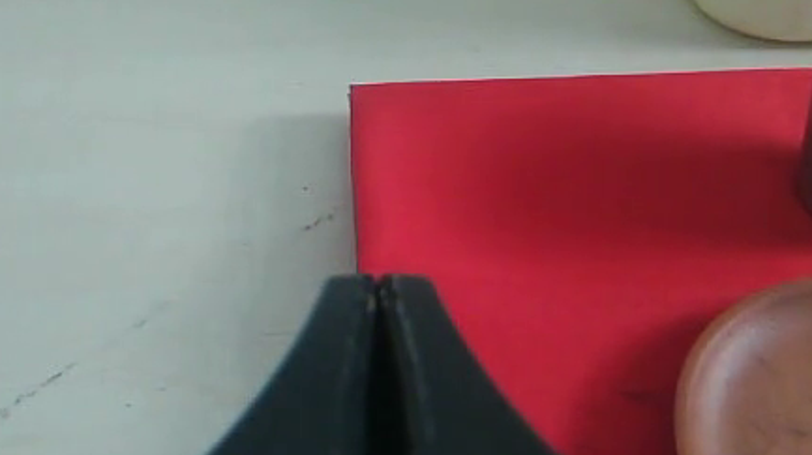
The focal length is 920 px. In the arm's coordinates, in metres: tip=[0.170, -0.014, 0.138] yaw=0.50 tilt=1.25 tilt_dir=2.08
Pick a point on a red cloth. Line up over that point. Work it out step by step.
Red cloth: at (587, 214)
Spot straight below the gripper: below the picture
Offset right in the picture ≈ 0.080 m
Offset up in the picture ≈ 0.181 m
Picture right, in the arm's axes = (cos(yaw), sin(yaw)) = (cos(0.50), sin(0.50)) = (0.878, 0.479)
Picture up, in the arm's axes = (-sin(yaw), cos(yaw)) = (-0.479, 0.878)
Move = offset right × picture right + offset up × picture up = 0.080 × (0.878, 0.479) + 0.181 × (-0.479, 0.878) = (-0.016, 0.197) m
Target = tip + move = (0.170, -0.014) + (-0.016, 0.197) = (0.154, 0.183) m
Length of the move = √((-0.016)² + 0.197²) = 0.198 m
Lined up to begin with (within 0.02 m)? 0.198 ≥ 0.02, so no
